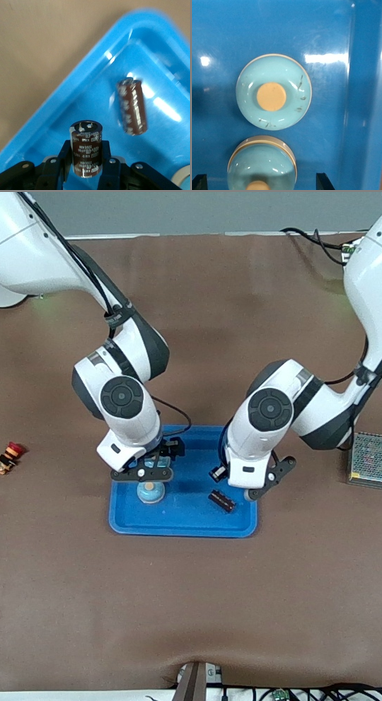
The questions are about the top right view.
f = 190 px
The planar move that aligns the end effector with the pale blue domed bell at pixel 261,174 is 1 millimetre to the right and 12 millimetres up.
